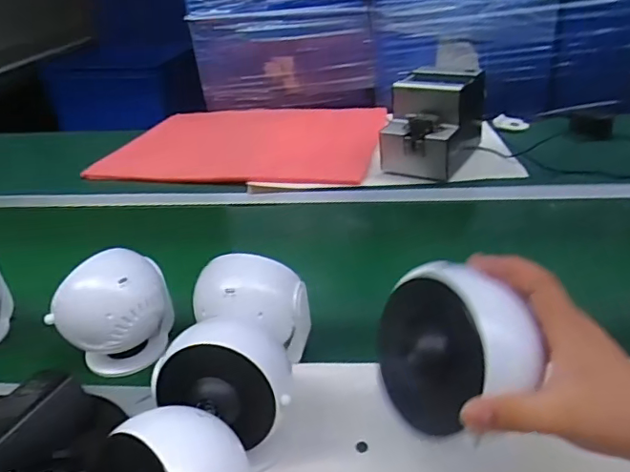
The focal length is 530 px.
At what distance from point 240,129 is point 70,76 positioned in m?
1.377

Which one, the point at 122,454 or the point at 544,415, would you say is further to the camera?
the point at 122,454

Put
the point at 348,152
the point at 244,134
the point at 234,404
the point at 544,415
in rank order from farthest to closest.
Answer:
the point at 244,134 > the point at 348,152 > the point at 234,404 > the point at 544,415

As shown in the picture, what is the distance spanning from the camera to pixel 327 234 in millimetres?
1409

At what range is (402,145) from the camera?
917mm

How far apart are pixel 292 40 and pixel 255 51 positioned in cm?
9.1

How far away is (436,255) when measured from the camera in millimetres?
1195

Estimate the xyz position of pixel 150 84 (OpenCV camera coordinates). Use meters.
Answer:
(-0.655, -0.605, 2.150)

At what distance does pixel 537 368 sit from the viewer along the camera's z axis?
300 millimetres

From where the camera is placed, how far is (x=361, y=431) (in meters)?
0.472

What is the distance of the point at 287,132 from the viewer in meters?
1.161

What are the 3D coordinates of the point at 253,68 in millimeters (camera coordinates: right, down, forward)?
(-144, -396, 1263)

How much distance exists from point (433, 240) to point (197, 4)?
2.497 ft

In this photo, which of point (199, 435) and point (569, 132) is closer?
point (199, 435)

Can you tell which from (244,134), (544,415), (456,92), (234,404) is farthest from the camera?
(244,134)

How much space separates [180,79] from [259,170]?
1196 mm

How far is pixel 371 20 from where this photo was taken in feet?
3.996

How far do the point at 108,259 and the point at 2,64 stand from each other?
7.474 feet

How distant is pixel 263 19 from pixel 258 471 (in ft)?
3.369

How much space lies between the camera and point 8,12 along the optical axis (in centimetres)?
227.7

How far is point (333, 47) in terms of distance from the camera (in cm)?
125.3

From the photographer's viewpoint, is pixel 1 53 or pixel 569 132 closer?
pixel 569 132

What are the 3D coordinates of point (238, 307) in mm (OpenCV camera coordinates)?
(-71, 66, 496)
